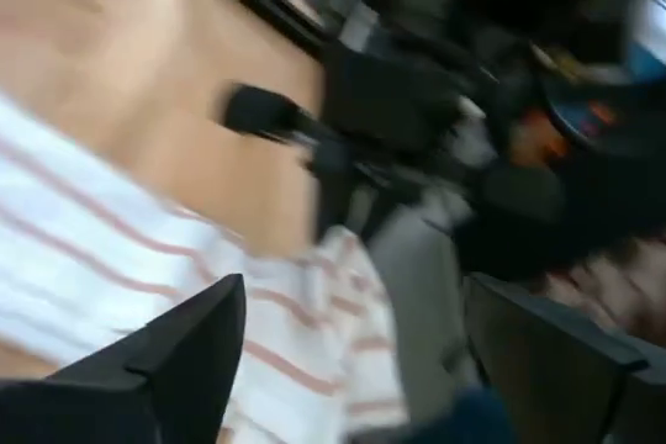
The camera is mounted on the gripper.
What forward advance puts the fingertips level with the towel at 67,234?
Approximately 0.125 m.
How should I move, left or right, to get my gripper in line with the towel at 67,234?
Left, I think.
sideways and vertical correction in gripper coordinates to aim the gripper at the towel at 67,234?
Move the gripper 0.160 m left and 0.031 m down.
